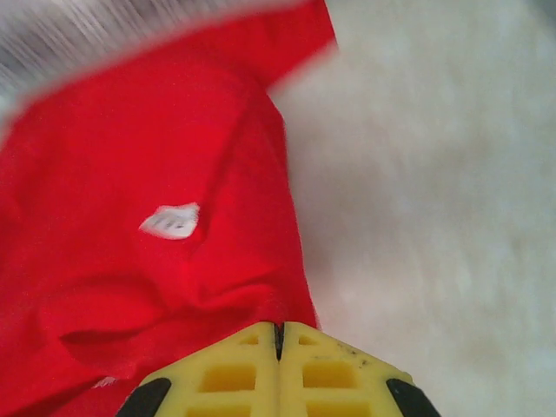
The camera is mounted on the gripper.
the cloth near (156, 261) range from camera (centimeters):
22
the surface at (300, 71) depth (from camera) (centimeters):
41
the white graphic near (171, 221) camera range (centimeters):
22
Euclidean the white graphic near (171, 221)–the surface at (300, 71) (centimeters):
28
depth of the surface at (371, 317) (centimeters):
27
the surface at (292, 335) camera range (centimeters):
8
